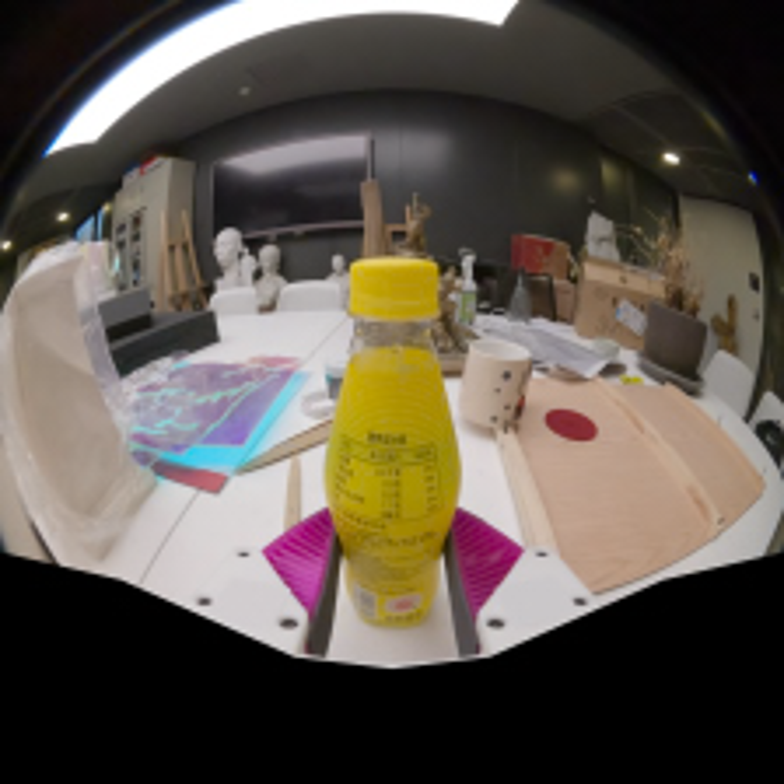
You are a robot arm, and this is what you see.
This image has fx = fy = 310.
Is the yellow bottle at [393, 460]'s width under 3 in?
yep
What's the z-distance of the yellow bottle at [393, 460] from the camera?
101 mm
